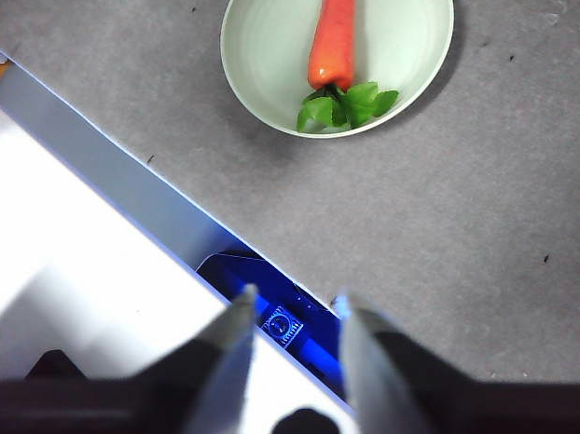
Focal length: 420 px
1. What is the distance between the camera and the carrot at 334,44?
340 millimetres.
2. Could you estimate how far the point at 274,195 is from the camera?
368 millimetres.
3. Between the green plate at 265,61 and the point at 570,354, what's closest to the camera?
The point at 570,354.
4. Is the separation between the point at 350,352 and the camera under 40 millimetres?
No.
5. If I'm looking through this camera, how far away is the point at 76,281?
396 millimetres.
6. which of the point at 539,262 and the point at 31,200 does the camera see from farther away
The point at 31,200.
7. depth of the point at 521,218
317 millimetres.
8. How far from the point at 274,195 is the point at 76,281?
202 millimetres.
